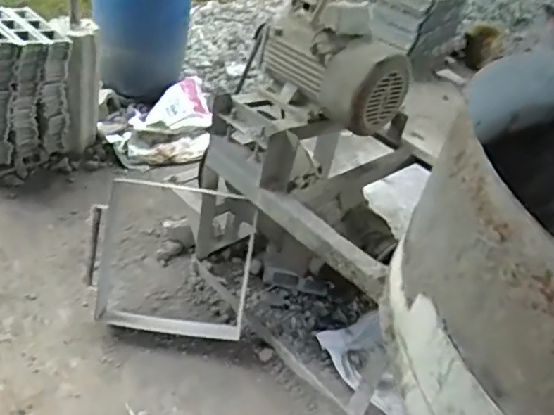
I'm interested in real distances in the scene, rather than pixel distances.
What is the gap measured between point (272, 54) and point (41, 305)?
112.4 centimetres

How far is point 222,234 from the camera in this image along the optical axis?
216.0 cm

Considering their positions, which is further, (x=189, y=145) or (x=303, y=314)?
(x=189, y=145)

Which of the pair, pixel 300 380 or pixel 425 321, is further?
pixel 300 380

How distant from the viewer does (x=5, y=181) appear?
233.7 centimetres

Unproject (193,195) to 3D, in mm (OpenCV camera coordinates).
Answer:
(-294, -44, 1948)

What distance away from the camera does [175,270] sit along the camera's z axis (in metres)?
2.115

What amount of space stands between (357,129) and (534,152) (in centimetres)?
46.9

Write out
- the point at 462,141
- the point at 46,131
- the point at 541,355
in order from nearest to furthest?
1. the point at 541,355
2. the point at 462,141
3. the point at 46,131

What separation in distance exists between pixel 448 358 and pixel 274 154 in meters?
0.826

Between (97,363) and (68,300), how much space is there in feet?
0.926

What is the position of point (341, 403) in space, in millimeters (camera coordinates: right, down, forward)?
(194, 595, 1694)

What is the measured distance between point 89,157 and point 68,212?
40.0 cm

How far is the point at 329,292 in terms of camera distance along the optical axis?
82.08 inches

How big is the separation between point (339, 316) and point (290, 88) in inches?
33.74

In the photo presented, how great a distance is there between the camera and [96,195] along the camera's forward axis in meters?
2.359

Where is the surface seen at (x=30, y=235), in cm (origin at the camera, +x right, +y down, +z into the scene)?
(-94.6, 10.7, 209.6)

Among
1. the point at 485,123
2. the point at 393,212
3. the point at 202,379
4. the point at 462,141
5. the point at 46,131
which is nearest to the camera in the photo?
the point at 462,141

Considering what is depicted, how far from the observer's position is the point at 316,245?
1.524 meters

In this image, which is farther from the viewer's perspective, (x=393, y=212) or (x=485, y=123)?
(x=393, y=212)

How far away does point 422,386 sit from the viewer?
3.363 feet

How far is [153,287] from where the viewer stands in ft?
6.766

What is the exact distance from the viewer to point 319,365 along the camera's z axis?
1798 millimetres
